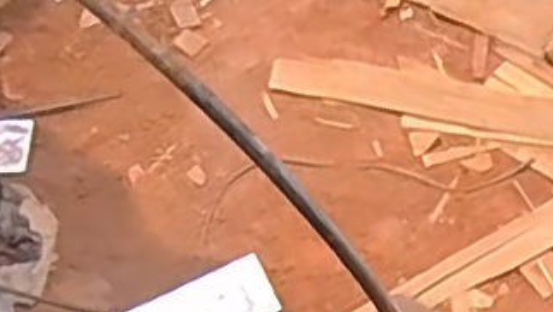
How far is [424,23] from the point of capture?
1660 millimetres

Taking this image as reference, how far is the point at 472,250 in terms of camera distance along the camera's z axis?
1458 mm

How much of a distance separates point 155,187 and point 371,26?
0.44 m

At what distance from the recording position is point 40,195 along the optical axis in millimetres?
1547

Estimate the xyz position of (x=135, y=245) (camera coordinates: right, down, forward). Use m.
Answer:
(-0.207, 0.132, 1.499)

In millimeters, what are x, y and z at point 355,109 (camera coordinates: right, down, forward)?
(124, -73, 1584)

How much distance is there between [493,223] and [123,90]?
619 millimetres

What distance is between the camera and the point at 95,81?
165.3cm

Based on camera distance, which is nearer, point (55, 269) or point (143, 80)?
point (55, 269)

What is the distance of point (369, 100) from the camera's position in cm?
159.0

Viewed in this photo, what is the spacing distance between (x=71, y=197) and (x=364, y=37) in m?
0.53

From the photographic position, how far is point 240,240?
149.3 cm

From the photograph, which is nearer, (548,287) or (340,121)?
(548,287)

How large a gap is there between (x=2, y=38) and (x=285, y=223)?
0.59 metres

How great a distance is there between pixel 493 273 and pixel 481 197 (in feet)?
0.40

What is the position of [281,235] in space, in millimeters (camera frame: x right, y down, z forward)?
(8, 116, 1491)

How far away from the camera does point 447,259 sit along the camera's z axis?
1.46 metres

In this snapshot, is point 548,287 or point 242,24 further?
point 242,24

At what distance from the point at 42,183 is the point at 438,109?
0.62 metres

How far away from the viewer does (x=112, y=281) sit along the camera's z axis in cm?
147.1

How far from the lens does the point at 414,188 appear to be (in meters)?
1.51
